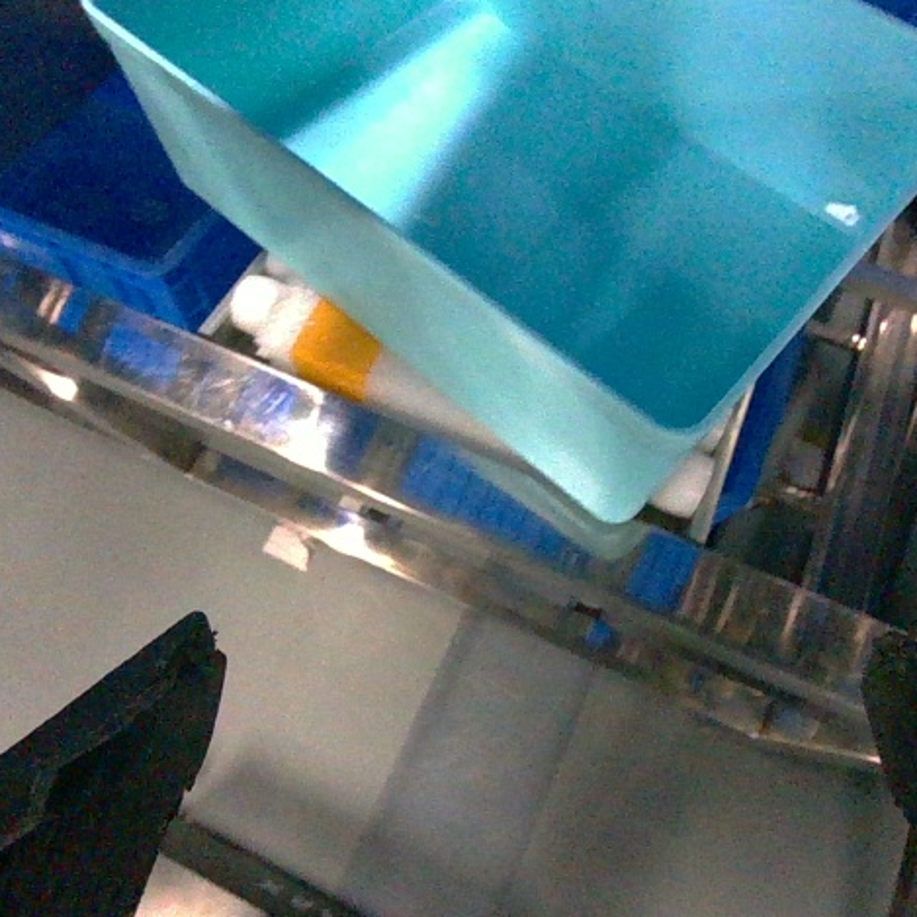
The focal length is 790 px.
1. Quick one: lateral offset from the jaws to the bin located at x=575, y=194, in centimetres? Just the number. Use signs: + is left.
-4.2
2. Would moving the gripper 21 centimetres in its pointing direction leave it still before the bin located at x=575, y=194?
Yep
